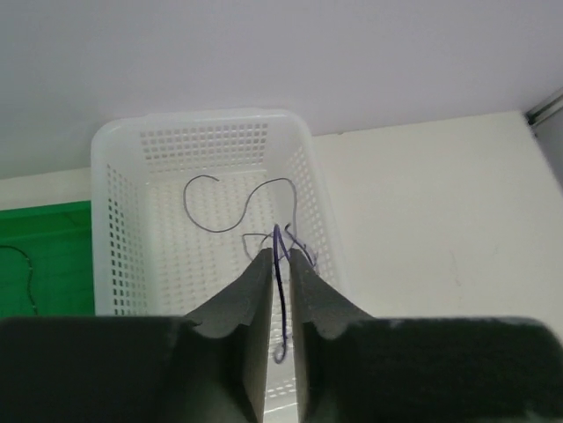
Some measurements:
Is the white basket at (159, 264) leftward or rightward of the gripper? left
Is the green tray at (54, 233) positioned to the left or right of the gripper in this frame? left
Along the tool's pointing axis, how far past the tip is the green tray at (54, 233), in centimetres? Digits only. 19.2
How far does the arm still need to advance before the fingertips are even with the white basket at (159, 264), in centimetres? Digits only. 16.5
